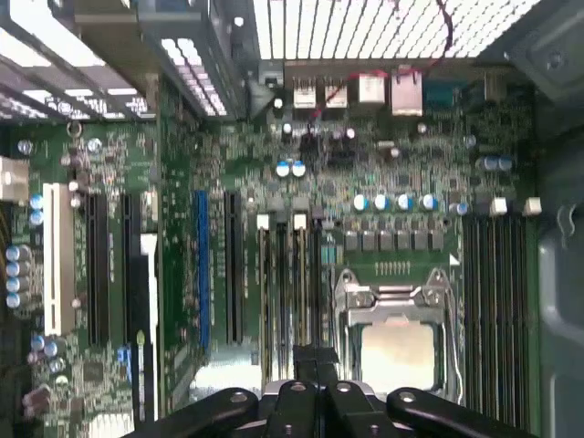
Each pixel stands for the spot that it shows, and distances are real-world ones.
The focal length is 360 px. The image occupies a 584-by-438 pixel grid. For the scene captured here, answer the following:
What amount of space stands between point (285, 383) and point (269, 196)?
0.123 metres

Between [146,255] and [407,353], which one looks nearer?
[146,255]

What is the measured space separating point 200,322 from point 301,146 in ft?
0.390

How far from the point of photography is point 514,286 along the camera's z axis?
0.719 ft

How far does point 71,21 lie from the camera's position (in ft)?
0.368

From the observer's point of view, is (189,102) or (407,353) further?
(407,353)

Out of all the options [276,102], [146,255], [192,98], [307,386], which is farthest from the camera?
[276,102]

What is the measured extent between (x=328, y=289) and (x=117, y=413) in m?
0.148

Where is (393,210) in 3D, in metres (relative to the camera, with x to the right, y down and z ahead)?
(0.063, -0.009, 0.220)

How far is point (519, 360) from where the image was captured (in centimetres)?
21.7

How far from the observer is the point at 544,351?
0.714 ft

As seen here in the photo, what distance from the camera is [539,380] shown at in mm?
219

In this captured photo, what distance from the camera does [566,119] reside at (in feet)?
0.631

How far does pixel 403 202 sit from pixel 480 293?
0.075m

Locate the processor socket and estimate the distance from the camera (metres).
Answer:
(397, 350), 0.212 metres

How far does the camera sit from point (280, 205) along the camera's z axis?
0.711 feet

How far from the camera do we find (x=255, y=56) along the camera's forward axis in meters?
0.179

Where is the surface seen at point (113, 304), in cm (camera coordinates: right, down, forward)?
(-10.7, 4.8, 21.7)
